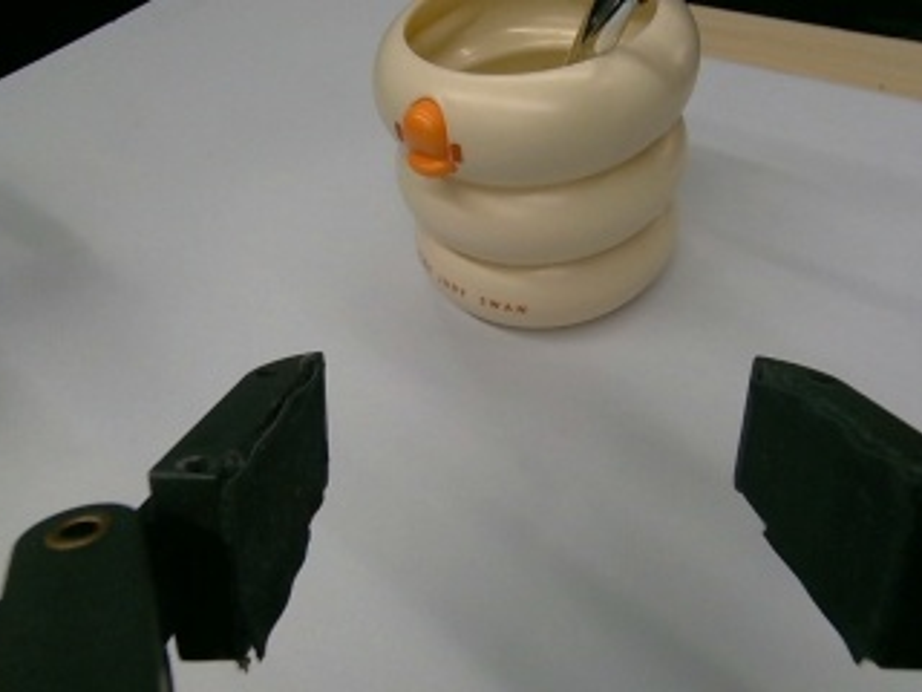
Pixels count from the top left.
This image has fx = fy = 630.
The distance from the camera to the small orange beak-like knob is 0.17 meters.
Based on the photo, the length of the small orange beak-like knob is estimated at 0.02 meters.
